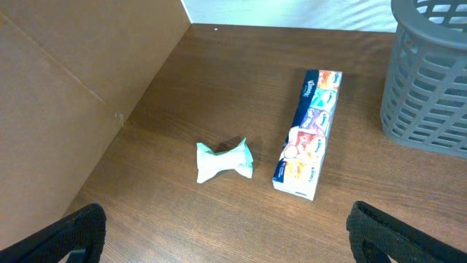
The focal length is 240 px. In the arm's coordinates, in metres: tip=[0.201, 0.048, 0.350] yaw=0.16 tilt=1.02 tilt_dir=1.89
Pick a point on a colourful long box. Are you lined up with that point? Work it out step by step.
Colourful long box: at (295, 177)
Spot straight below the gripper: (287, 260)
Error right in the image: about 0.031 m
Error up in the image: about 0.123 m
Image right, in the arm's axes = (cos(yaw), sin(yaw)) = (cos(0.16), sin(0.16)) = (0.987, 0.159)
Image up, in the arm's axes = (-sin(yaw), cos(yaw)) = (-0.159, 0.987)
Move = error right * image right + error up * image up = 0.031 * (0.987, 0.159) + 0.123 * (-0.159, 0.987) = (0.011, 0.126) m
New position = tip + move = (0.201, 0.048) + (0.011, 0.126) = (0.212, 0.174) m
Distance to move = sqrt(0.011^2 + 0.126^2) = 0.126 m
Lined up (within 0.02 m)? 0.126 >= 0.02, so no
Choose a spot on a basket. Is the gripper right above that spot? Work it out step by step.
Basket: at (424, 104)
Spot straight below the gripper: (287, 260)
Error right in the image: about 0.206 m
Error up in the image: about 0.170 m
Image right, in the arm's axes = (cos(yaw), sin(yaw)) = (cos(0.16), sin(0.16)) = (0.987, 0.159)
Image up, in the arm's axes = (-sin(yaw), cos(yaw)) = (-0.159, 0.987)
Move = error right * image right + error up * image up = 0.206 * (0.987, 0.159) + 0.170 * (-0.159, 0.987) = (0.176, 0.201) m
New position = tip + move = (0.201, 0.048) + (0.176, 0.201) = (0.377, 0.249) m
Distance to move = sqrt(0.176^2 + 0.201^2) = 0.267 m
Lined up (within 0.02 m)? 0.267 >= 0.02, so no
